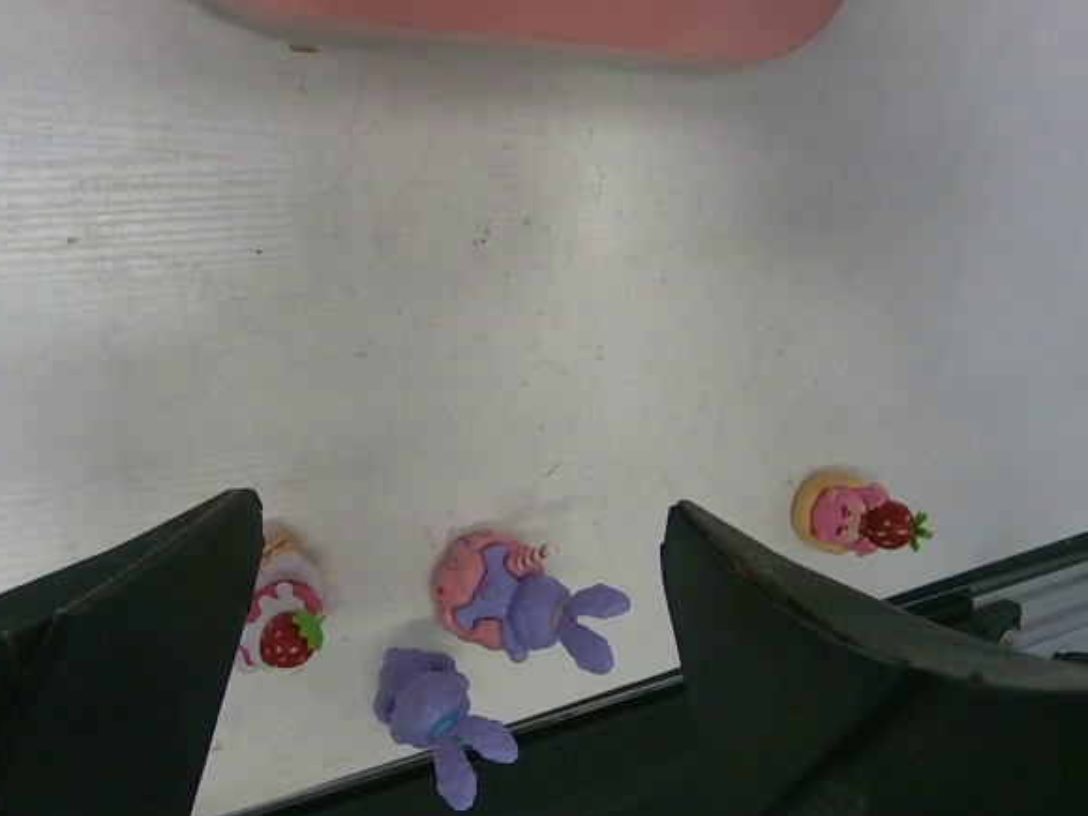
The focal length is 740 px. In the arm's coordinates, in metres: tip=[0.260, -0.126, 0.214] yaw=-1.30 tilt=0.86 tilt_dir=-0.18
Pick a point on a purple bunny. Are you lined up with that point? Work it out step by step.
Purple bunny: pixel (423, 702)
Where the gripper would land, going straight down: (278, 410)
Gap right in the image ≈ 0.051 m
Gap up in the image ≈ -0.130 m
Image right, in the arm's axes = (cos(yaw), sin(yaw)) = (cos(-1.30), sin(-1.30)) = (0.267, -0.964)
Image up, in the arm's axes = (-sin(yaw), cos(yaw)) = (0.964, 0.267)
Move = gap right × image right + gap up × image up = 0.051 × (0.267, -0.964) + (-0.130) × (0.964, 0.267) = (-0.112, -0.084) m
Target = tip + move = (0.260, -0.126) + (-0.112, -0.084) = (0.148, -0.210) m
Distance to move = √((-0.112)² + (-0.084)²) = 0.140 m
Lined up (within 0.02 m)? 0.140 ≥ 0.02, so no
